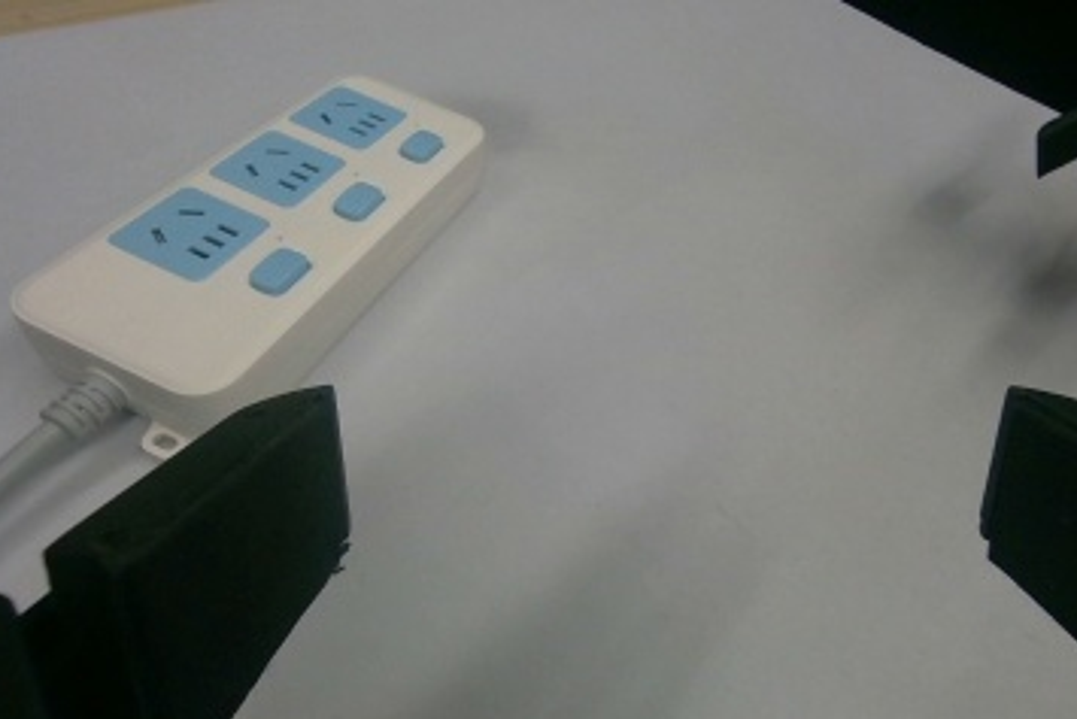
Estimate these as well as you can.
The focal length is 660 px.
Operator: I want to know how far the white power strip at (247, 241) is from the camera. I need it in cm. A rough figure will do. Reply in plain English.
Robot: The white power strip at (247, 241) has a depth from the camera of 21 cm.
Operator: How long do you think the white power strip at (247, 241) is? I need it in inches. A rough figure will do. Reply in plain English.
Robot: The span of the white power strip at (247, 241) along its longest direction is 7 in.
